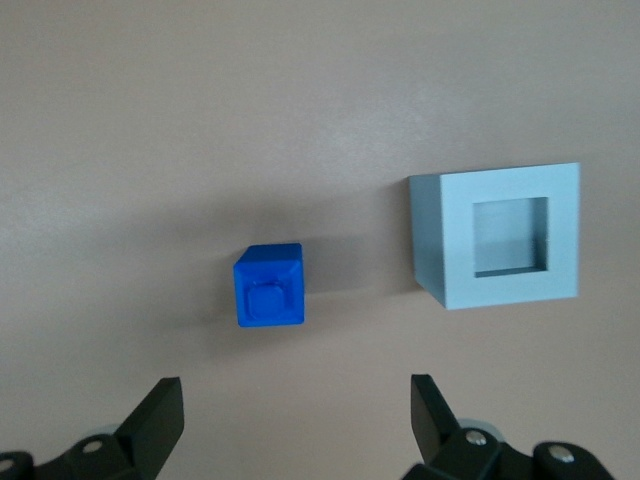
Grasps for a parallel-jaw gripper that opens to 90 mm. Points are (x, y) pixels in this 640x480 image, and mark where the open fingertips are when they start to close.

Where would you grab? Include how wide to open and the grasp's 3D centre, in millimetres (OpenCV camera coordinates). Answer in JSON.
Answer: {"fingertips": [[225, 287], [318, 282]], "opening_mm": 68, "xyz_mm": [-38, 32, 284]}

